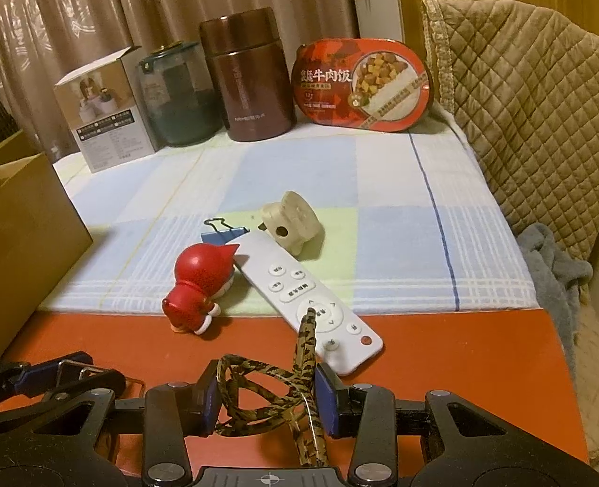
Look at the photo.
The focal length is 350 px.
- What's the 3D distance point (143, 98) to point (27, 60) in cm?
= 146.8
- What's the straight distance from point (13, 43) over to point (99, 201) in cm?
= 162.2
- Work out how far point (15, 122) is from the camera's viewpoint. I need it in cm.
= 142.7
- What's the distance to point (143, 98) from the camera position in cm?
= 49.5
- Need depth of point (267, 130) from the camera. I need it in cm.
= 49.2
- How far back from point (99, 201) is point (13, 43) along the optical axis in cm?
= 65.7
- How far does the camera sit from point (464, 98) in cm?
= 47.9
